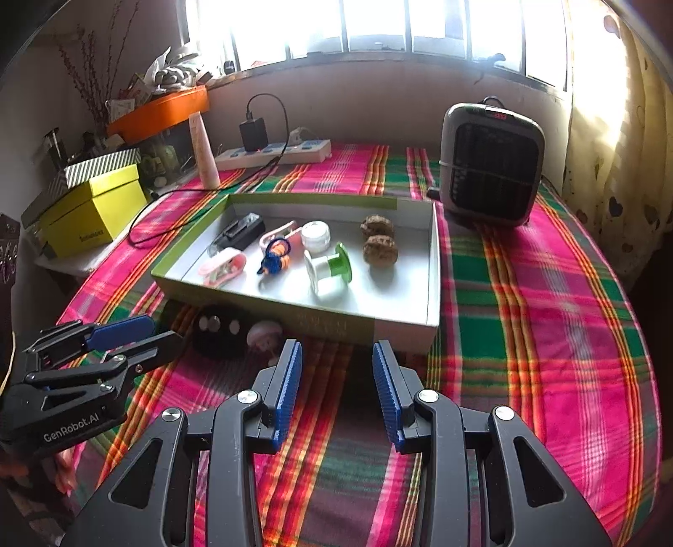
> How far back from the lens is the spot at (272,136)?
56.5 cm, roughly.
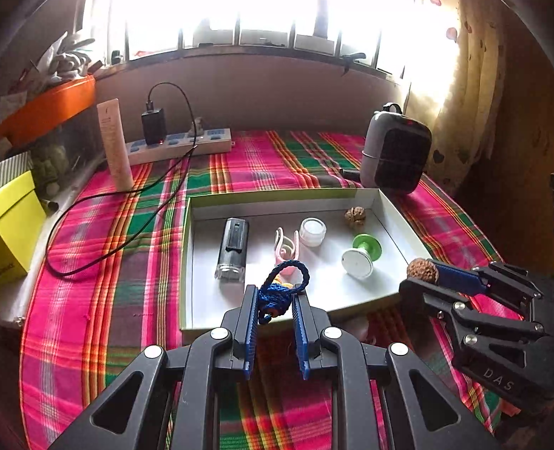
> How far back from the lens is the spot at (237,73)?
43.4 cm, roughly.
